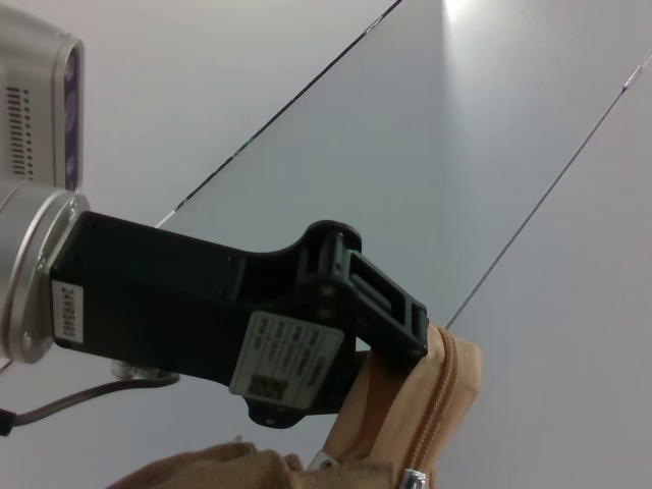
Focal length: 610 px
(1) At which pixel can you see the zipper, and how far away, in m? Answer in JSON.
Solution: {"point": [441, 413], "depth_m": 0.206}
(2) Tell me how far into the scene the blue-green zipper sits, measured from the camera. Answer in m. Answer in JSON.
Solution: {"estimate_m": null}
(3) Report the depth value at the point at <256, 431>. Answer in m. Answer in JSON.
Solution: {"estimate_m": 0.544}
